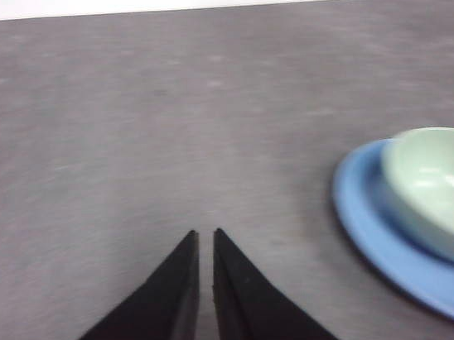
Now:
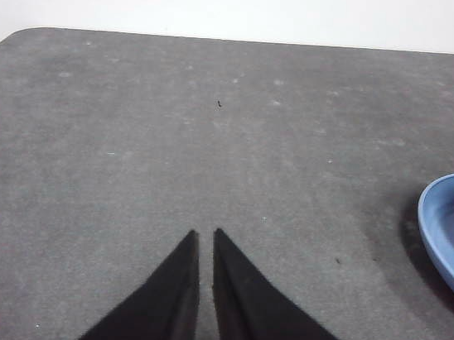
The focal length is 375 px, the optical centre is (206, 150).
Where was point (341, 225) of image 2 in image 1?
[277, 207]
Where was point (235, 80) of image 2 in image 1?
[173, 62]
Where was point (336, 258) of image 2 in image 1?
[274, 241]
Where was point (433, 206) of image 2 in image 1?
[353, 177]
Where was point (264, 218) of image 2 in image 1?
[211, 213]
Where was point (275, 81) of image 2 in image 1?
[211, 57]
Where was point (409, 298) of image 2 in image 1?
[333, 266]
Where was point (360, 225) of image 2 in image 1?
[293, 204]
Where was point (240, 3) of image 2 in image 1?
out of view
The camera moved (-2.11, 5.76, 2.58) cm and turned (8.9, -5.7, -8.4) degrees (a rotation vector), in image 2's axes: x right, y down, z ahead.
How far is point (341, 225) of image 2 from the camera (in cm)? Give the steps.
Same point in image 1: (277, 207)
Lens distortion: small
Without the rotation = (277, 207) rotated by (-8.9, 5.7, 8.4) degrees = (306, 284)
Parallax in y = 284 - 225 = 59 px
Pixels from centre = 284 - 150 = 134 px
Depth = (focal length × move down - pixels from centre × move ahead) / parallax = (375 × 5.76 - 134 × 2.58) / 59 = (2160 - 345.72) / 59 = 1814.28 / 59 = 30.8 cm
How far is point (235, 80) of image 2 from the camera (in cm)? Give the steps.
Same point in image 1: (173, 62)
Lens distortion: small
Without the rotation = (173, 62) rotated by (-8.9, 5.7, 8.4) degrees = (219, 121)
Parallax in y = 121 - 80 = 41 px
Pixels from centre = 121 - 150 = -29 px
Depth = (focal length × move down - pixels from centre × move ahead) / parallax = (375 × 5.76 - (-29) × 2.58) / 41 = (2160 - (-74.82)) / 41 = 2234.82 / 41 = 54.5 cm
